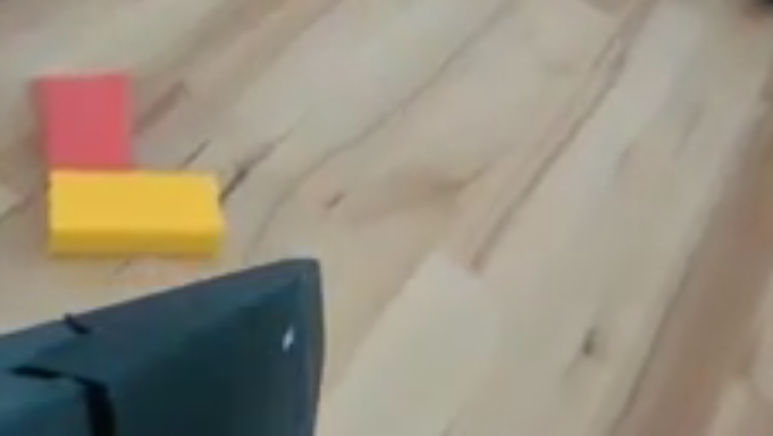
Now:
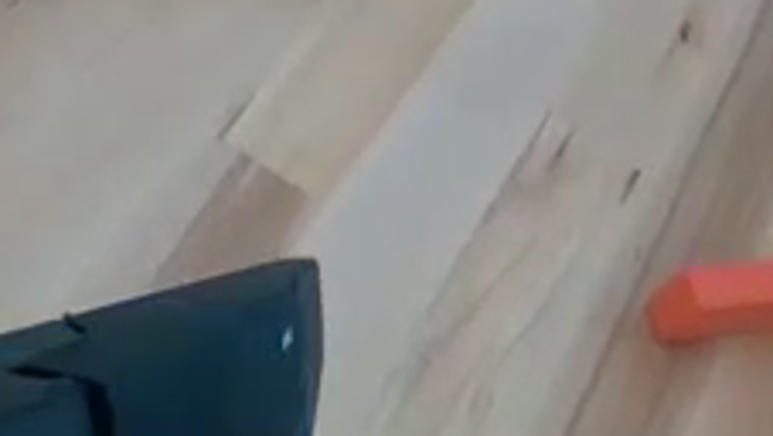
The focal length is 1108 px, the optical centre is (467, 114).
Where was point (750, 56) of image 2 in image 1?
[651, 368]
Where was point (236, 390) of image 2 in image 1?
on the gripper
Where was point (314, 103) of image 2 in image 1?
hidden
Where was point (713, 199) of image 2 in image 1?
out of view
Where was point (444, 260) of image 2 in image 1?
out of view
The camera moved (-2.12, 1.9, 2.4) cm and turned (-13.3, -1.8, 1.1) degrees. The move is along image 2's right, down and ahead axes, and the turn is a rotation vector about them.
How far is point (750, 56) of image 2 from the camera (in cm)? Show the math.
Same point in image 1: (651, 368)
Lens distortion: small
With the camera's turn undone = (651, 368) rotated by (13.3, 1.8, -1.1) degrees = (684, 103)
Disparity in x = 684 - 750 = -66 px
Pixels from centre = 684 - 467 = 217 px
Depth = (focal length × move right - pixels from centre × move ahead) / disparity = (1108 × (-2.12) - 217 × 2.4) / (-66) = (-2348.96 - 520.8) / (-66) = -2869.76 / (-66) = 43.5 cm
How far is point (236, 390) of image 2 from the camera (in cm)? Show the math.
Same point in image 1: it moves with the camera, so can't triangulate
Depth ≈ 8.0 cm
